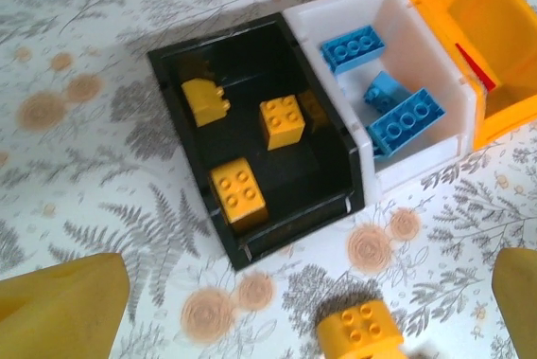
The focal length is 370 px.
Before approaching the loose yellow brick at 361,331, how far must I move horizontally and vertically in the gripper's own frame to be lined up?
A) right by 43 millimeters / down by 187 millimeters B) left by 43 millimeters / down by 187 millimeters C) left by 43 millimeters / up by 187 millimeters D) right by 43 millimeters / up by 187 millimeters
A) right by 43 millimeters / down by 187 millimeters
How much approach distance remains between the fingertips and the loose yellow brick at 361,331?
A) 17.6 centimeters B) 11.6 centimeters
B) 11.6 centimeters
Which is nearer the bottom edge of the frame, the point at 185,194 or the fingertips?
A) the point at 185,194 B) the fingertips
B) the fingertips
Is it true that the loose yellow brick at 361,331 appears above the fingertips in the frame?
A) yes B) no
B) no
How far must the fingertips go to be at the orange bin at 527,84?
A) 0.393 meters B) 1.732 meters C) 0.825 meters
A) 0.393 meters
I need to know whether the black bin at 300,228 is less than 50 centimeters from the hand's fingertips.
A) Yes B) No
A) Yes
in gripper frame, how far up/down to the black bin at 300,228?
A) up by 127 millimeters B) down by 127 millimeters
B) down by 127 millimeters
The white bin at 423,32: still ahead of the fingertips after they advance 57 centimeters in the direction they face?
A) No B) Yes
A) No
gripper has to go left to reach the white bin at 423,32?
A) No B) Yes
A) No
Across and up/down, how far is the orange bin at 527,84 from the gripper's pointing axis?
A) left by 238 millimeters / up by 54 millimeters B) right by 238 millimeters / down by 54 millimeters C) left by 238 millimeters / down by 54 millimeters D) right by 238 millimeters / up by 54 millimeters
B) right by 238 millimeters / down by 54 millimeters
